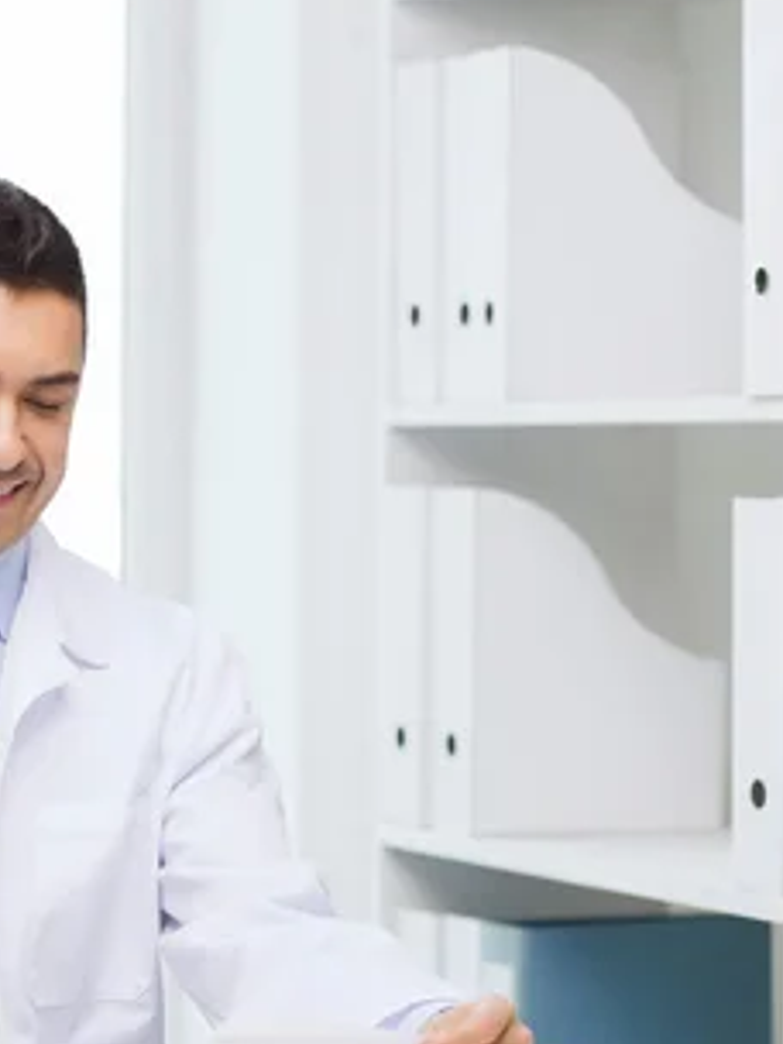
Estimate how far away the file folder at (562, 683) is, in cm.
314.1
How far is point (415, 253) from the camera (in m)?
3.176
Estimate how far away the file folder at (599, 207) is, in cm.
306.1
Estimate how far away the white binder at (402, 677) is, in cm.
320.9
